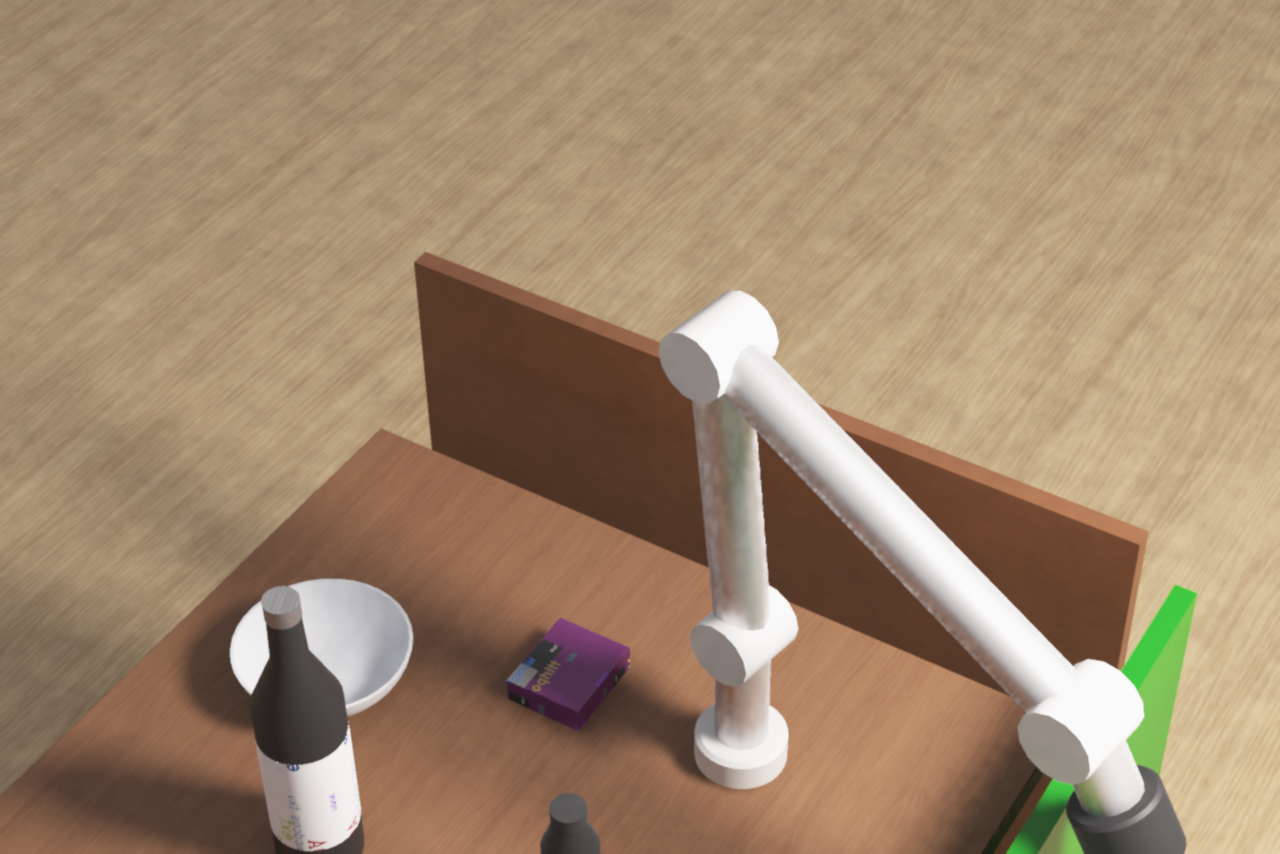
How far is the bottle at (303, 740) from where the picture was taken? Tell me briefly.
Looks like 1.89 m.
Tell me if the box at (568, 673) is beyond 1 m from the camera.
Yep
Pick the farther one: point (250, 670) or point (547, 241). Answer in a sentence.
Point (547, 241) is further.
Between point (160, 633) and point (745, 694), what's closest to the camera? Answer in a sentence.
Point (745, 694) is closer to the camera.
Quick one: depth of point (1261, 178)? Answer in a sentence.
That's 3.78 m.
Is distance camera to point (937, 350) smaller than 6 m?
Yep
